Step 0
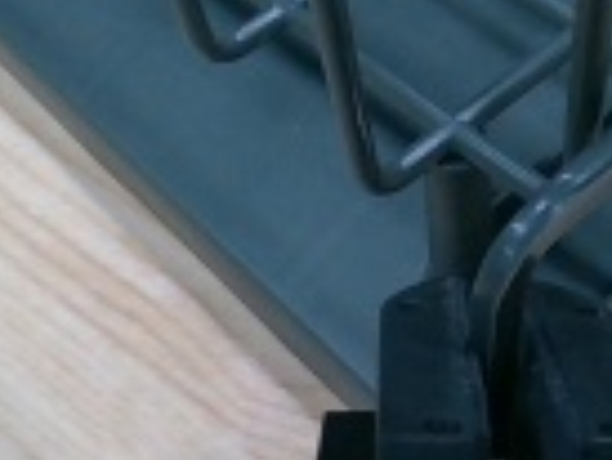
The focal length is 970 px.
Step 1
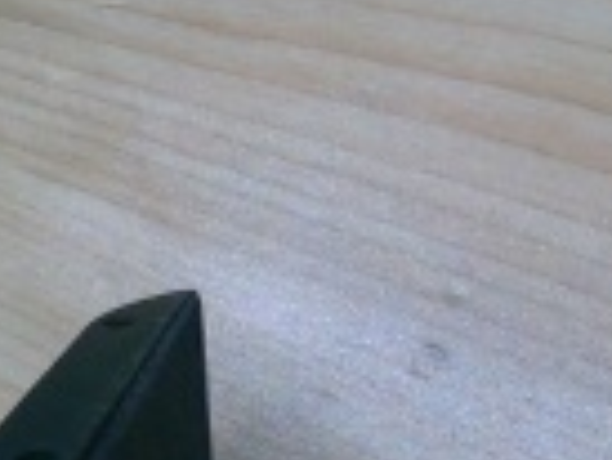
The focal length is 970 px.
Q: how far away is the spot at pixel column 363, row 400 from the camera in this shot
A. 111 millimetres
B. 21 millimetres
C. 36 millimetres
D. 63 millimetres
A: A.
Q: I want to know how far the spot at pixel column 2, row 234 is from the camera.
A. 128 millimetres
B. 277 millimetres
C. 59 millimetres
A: A.
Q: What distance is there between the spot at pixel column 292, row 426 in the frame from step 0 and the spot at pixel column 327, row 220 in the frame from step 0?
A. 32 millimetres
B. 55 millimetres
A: A.
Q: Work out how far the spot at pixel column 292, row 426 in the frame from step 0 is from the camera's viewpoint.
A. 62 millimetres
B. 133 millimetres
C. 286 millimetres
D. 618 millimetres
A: B.
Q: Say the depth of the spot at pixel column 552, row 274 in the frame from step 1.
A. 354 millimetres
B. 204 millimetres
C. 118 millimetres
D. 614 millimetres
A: C.
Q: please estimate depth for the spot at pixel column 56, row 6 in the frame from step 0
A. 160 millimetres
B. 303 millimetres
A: A.
